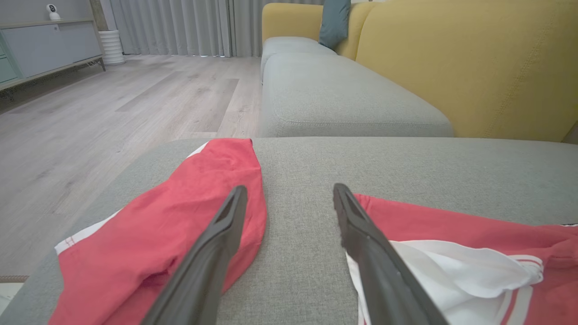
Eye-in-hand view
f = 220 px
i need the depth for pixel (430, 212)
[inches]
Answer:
The depth is 8.7 in.
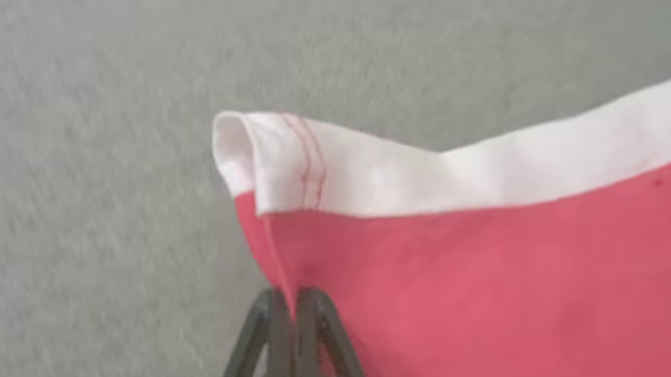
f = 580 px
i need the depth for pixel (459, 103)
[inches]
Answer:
The depth is 7.9 in.
